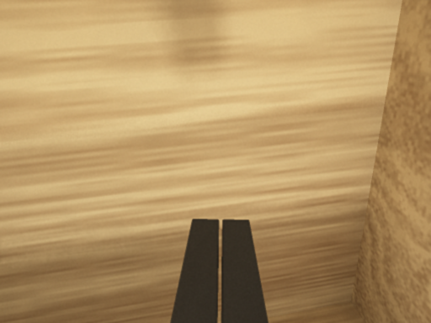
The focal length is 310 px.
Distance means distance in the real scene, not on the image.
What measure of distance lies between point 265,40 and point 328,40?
0.095ft

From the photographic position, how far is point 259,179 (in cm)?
15.9

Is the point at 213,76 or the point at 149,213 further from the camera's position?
the point at 149,213

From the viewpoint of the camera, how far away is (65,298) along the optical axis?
0.553 feet

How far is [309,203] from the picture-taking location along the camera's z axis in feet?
0.557

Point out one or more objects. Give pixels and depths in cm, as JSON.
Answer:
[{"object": "bin", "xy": [220, 145], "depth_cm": 14.7}]

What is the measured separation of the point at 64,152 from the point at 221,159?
0.231 feet

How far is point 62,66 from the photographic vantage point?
0.123 metres

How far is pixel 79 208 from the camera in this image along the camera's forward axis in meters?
0.149

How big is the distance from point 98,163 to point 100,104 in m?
0.027

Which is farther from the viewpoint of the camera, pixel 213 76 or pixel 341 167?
pixel 341 167

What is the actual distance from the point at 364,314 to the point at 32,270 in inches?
7.57

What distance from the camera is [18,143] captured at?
13.2cm

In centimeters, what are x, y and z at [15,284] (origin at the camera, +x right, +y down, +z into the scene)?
(-10.2, 6.3, 16.0)

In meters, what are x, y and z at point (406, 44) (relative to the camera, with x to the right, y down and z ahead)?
(0.082, -0.050, 0.135)

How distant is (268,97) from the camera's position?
0.465ft

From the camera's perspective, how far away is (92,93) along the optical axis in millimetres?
129

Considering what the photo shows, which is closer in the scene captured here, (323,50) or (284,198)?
(323,50)
